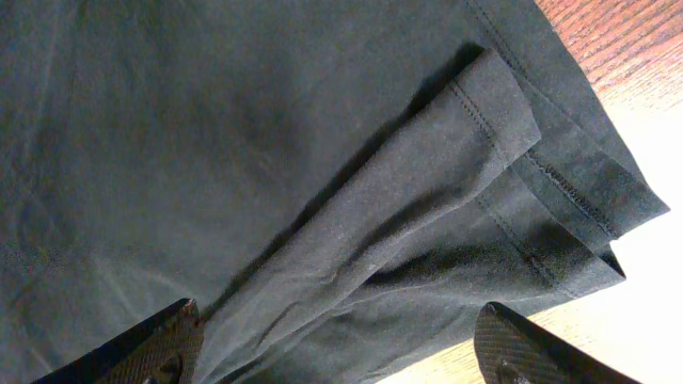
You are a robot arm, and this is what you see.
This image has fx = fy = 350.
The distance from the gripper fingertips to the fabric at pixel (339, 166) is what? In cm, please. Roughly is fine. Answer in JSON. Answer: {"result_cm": 12}
